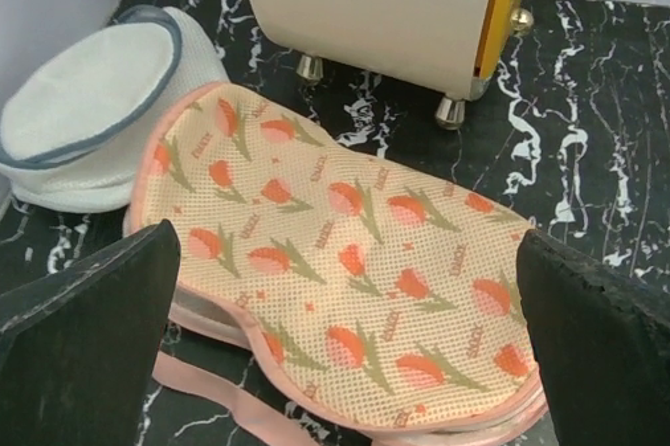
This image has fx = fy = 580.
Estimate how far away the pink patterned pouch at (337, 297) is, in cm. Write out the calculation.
Real size ≈ 20.2 cm
Edges: (270, 445), (398, 166)
Apparent size = sqrt((398 - 270)^2 + (445 - 166)^2) = 307 px
Depth = focal length * real size / apparent size = 580 * 20.2 / 307 = 38.2 cm
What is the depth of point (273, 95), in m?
0.494
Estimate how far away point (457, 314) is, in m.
0.363
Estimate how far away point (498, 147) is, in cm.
46.4
